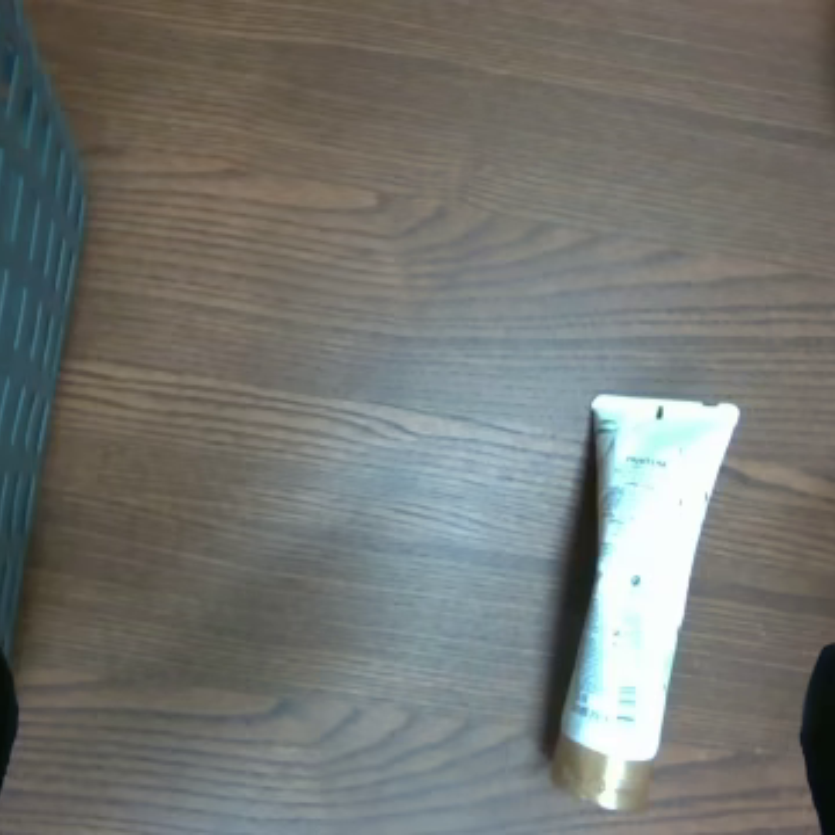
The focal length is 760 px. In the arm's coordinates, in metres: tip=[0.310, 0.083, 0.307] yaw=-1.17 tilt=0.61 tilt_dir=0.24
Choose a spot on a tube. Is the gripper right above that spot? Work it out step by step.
Tube: at (659, 437)
Spot straight below the gripper: (328, 564)
Error right in the image ~ 0.173 m
Error up in the image ~ 0.068 m
Image right, in the arm's axes = (cos(yaw), sin(yaw)) = (cos(-1.17), sin(-1.17)) = (0.390, -0.921)
Image up, in the arm's axes = (-sin(yaw), cos(yaw)) = (0.921, 0.390)
Move = error right * image right + error up * image up = 0.173 * (0.390, -0.921) + 0.068 * (0.921, 0.390) = (0.130, -0.133) m
Goal = tip + move = (0.310, 0.083) + (0.130, -0.133) = (0.440, -0.050) m
Length of the move = sqrt(0.130**2 + (-0.133)**2) = 0.186 m
Lined up (within 0.02 m)? 0.186 >= 0.02, so no
